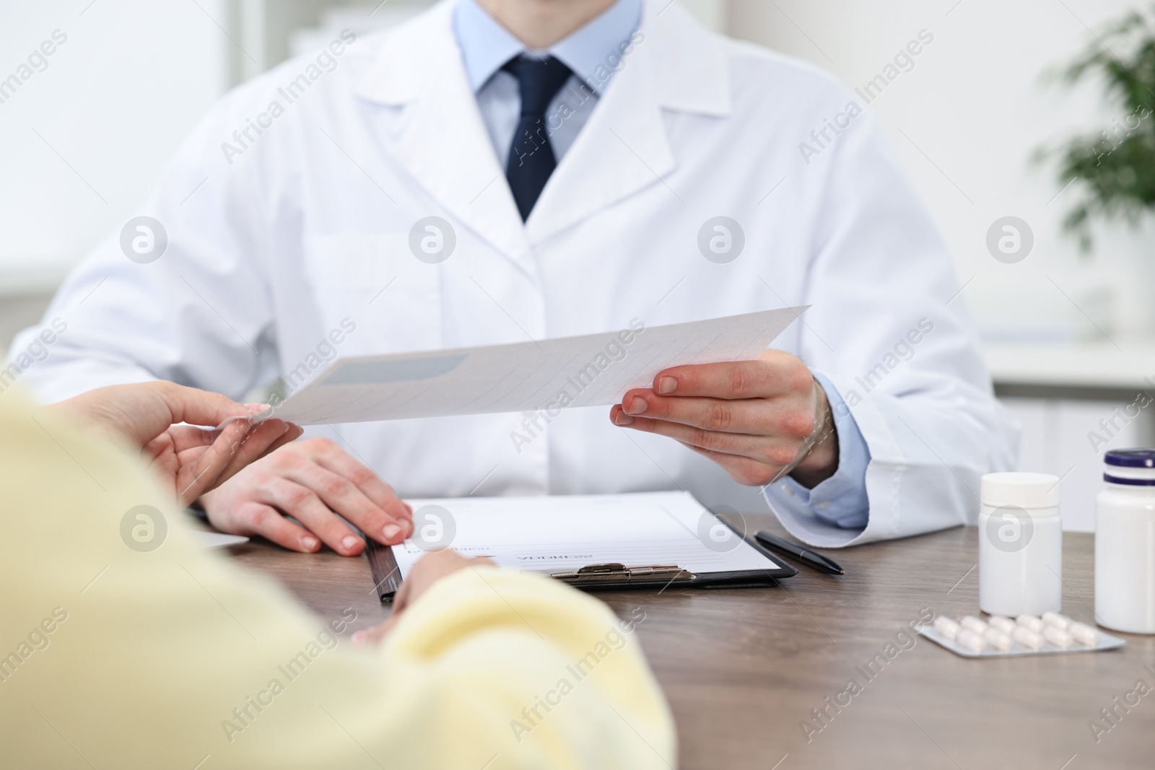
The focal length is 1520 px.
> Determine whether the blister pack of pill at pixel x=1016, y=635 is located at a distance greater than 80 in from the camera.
No.
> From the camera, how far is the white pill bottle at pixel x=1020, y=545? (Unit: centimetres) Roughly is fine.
88 cm.
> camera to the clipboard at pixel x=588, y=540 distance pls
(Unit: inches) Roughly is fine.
41 in.
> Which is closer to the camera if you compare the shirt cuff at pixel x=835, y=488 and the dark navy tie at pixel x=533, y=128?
The shirt cuff.
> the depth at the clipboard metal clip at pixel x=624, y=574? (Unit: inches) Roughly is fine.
37 in.
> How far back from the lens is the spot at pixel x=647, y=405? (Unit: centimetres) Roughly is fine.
96 cm.
